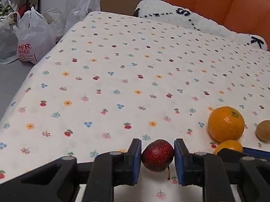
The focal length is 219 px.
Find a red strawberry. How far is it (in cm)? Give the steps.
Location: (157, 154)
Endpoints: (149, 170), (166, 141)
Apparent span = √((166 − 149)² + (170 − 141)²) = 34 px
Actual span ≈ 2.4 cm
Distance = focal length × actual span ÷ apparent span = 219 × 2.4 ÷ 34 = 15.5 cm
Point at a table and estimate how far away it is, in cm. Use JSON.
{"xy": [132, 60], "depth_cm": 30.1}
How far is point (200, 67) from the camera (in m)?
0.336
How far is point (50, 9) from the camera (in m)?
1.424
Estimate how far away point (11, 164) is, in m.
0.139
